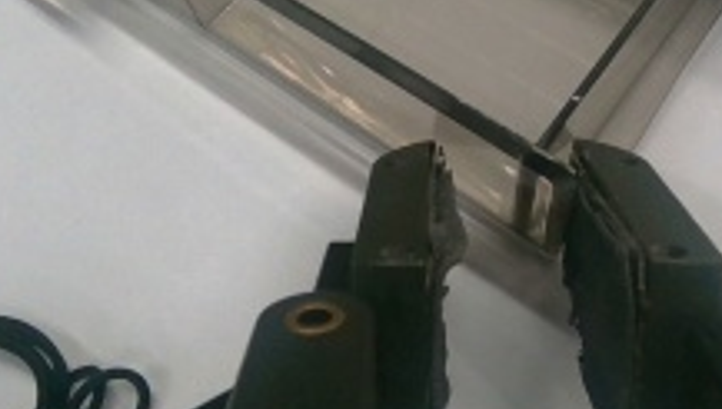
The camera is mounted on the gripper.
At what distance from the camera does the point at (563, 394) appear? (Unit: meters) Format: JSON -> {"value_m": 0.10}
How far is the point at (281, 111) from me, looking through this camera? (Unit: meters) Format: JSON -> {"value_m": 0.13}
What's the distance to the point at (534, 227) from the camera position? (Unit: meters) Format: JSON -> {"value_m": 0.09}
